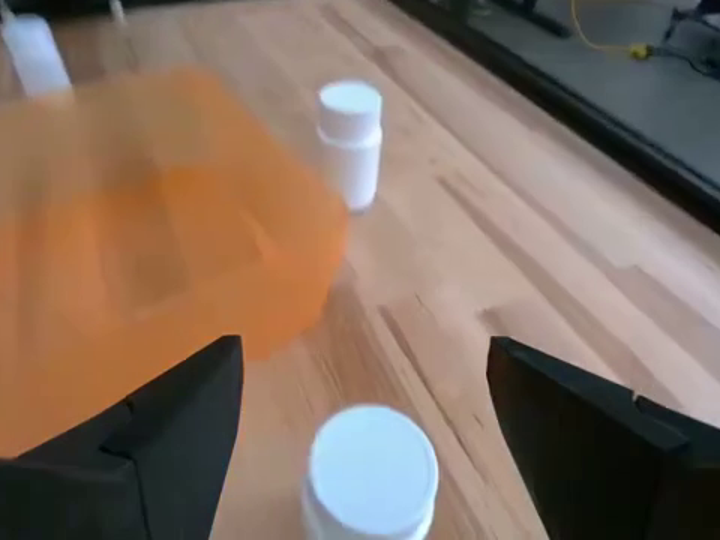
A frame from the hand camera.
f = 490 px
[request] Range to pixel (44, 333) in inches? Leave out the unit.
[reply] 9.0
[request] Need to know if pixel (530, 413) is further from the camera than pixel (393, 426).
[reply] No.
[request] From the camera, how far is pixel (543, 132) in inches? Leave out the unit.
[reply] 15.6
[request] From the camera's point of view, is pixel (654, 344) more than 13 inches away?
[reply] No.
[request] how far between pixel (639, 86) and pixel (530, 413)
Report lengths in inches. Leave out the unit.
[reply] 122.6
[request] I need to know which is nearer the camera, pixel (639, 86) or pixel (683, 290).
[reply] pixel (683, 290)
[request] How far do you reckon pixel (683, 290) is from pixel (44, 333) in inches? Leave out the unit.
[reply] 13.4
[request] how far between pixel (654, 344) and pixel (393, 426)
Report lengths in inches. Leave out the unit.
[reply] 7.3
